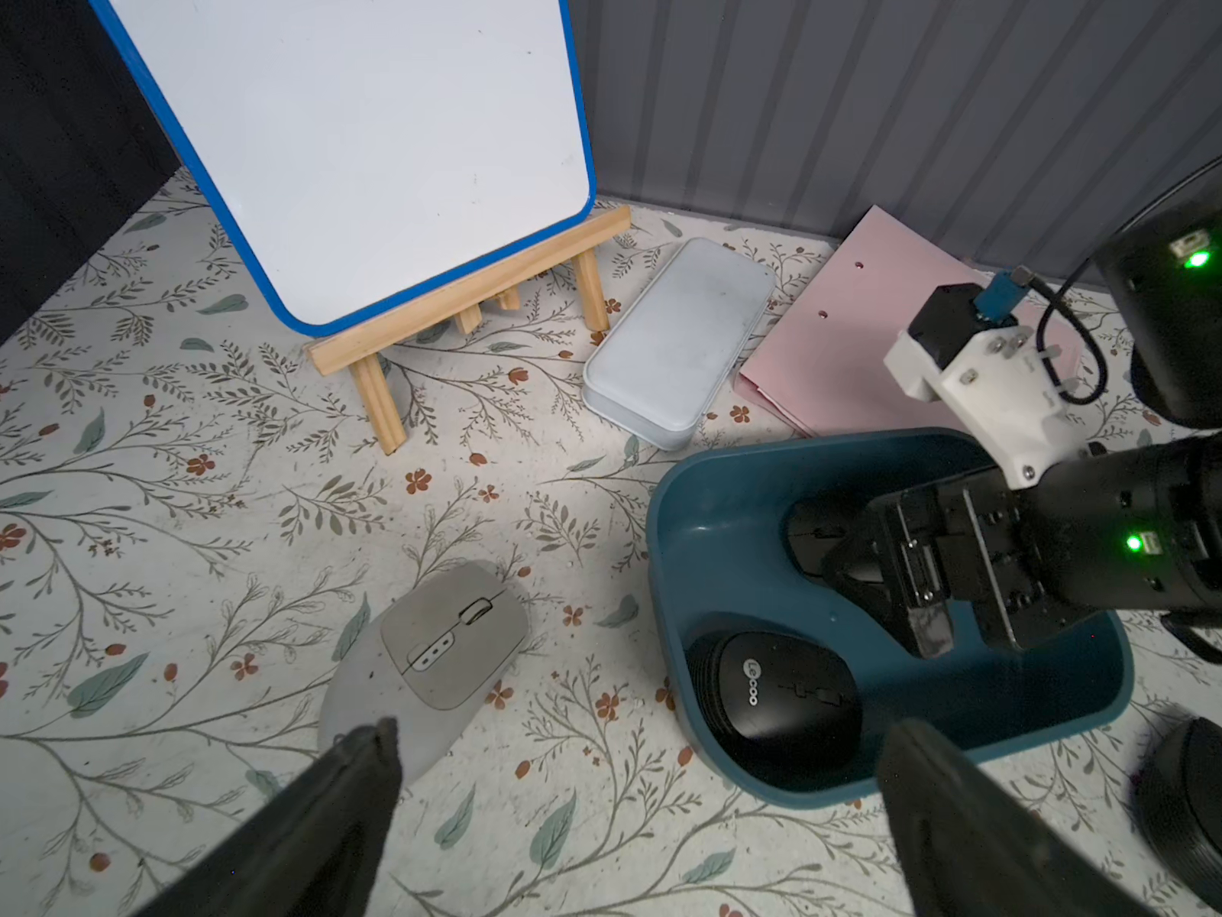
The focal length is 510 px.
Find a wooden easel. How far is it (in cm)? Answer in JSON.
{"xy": [355, 345], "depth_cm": 27.1}
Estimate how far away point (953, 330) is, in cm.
23.8
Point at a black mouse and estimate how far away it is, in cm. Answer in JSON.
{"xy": [778, 698], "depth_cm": 25.7}
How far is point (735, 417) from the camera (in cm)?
39.3
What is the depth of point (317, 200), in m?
0.251
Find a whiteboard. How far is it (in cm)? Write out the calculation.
Location: (376, 131)
Edges: (189, 167), (591, 167)
Span in pixels = 591 − 189 = 402 px
Physical span ≈ 21.2 cm
Depth = focal length × physical span / span in pixels = 510 × 21.2 / 402 = 26.9 cm
